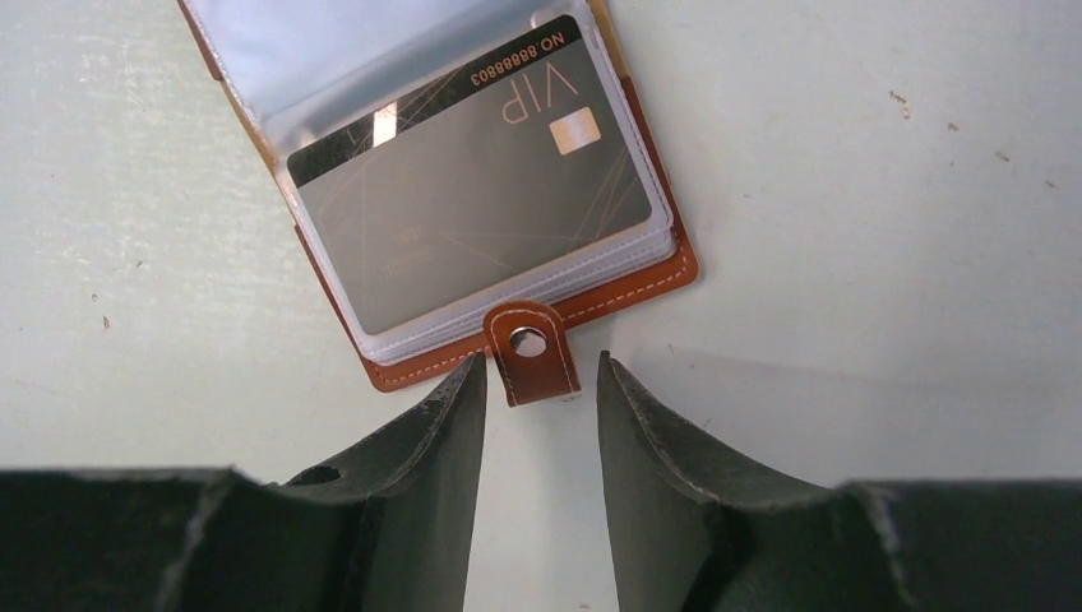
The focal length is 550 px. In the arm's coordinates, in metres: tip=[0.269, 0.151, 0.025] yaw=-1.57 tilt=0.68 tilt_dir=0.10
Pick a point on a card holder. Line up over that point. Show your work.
Card holder: pixel (641, 267)
Spot straight below the gripper: (539, 368)
Error right in the image: about 0.027 m
Error up in the image: about 0.027 m
Image right, in the arm's axes = (cos(yaw), sin(yaw)) = (cos(-1.57), sin(-1.57)) = (0.001, -1.000)
Image up, in the arm's axes = (-sin(yaw), cos(yaw)) = (1.000, 0.001)
Move = error right * image right + error up * image up = 0.027 * (0.001, -1.000) + 0.027 * (1.000, 0.001) = (0.027, -0.027) m
New position = tip + move = (0.269, 0.151) + (0.027, -0.027) = (0.296, 0.124) m
Distance to move = sqrt(0.027^2 + (-0.027)^2) = 0.038 m
Lined up already (within 0.02 m)? 0.038 >= 0.02, so no
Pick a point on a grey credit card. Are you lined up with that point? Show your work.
Grey credit card: pixel (475, 181)
Spot straight below the gripper: (539, 368)
Error right in the image: about -0.016 m
Error up in the image: about 0.049 m
Image right, in the arm's axes = (cos(yaw), sin(yaw)) = (cos(-1.57), sin(-1.57)) = (0.001, -1.000)
Image up, in the arm's axes = (-sin(yaw), cos(yaw)) = (1.000, 0.001)
Move = error right * image right + error up * image up = -0.016 * (0.001, -1.000) + 0.049 * (1.000, 0.001) = (0.049, 0.016) m
New position = tip + move = (0.269, 0.151) + (0.049, 0.016) = (0.318, 0.167) m
Distance to move = sqrt(0.049^2 + 0.016^2) = 0.052 m
Lined up (within 0.02 m)? 0.052 >= 0.02, so no
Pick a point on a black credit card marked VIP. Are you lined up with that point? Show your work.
Black credit card marked VIP: pixel (542, 41)
Spot straight below the gripper: (539, 368)
Error right in the image: about 0.001 m
Error up in the image: about 0.083 m
Image right, in the arm's axes = (cos(yaw), sin(yaw)) = (cos(-1.57), sin(-1.57)) = (0.001, -1.000)
Image up, in the arm's axes = (-sin(yaw), cos(yaw)) = (1.000, 0.001)
Move = error right * image right + error up * image up = 0.001 * (0.001, -1.000) + 0.083 * (1.000, 0.001) = (0.083, -0.001) m
New position = tip + move = (0.269, 0.151) + (0.083, -0.001) = (0.352, 0.150) m
Distance to move = sqrt(0.083^2 + (-0.001)^2) = 0.083 m
Lined up (within 0.02 m)? 0.083 >= 0.02, so no
